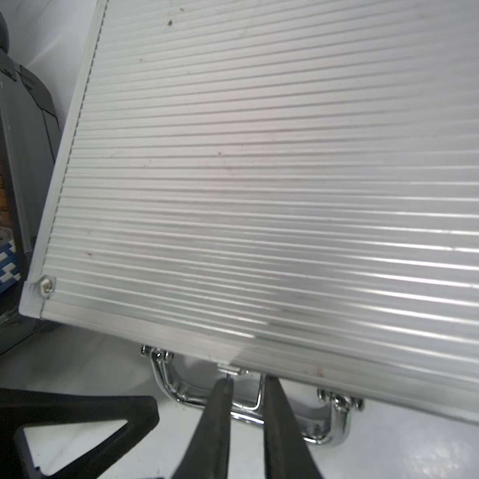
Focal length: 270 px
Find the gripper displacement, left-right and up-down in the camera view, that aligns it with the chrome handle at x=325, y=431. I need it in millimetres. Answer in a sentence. You point straight at the chrome handle at x=325, y=431 after moving 38 mm to the right and 54 mm down.
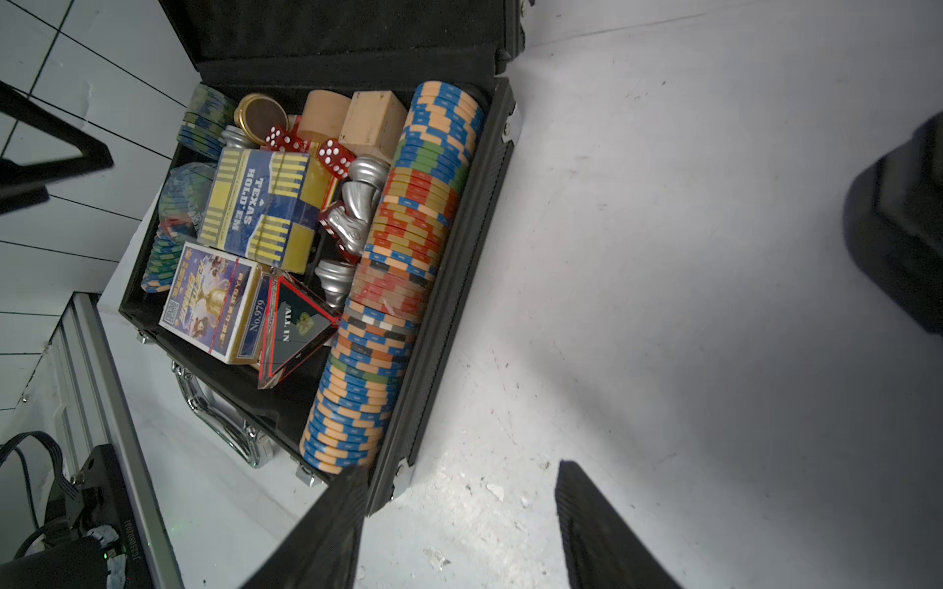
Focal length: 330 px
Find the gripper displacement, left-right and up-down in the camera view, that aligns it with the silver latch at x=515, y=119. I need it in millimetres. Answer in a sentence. You point straight at the silver latch at x=515, y=119 after moving 28 mm to the right and 88 mm up.
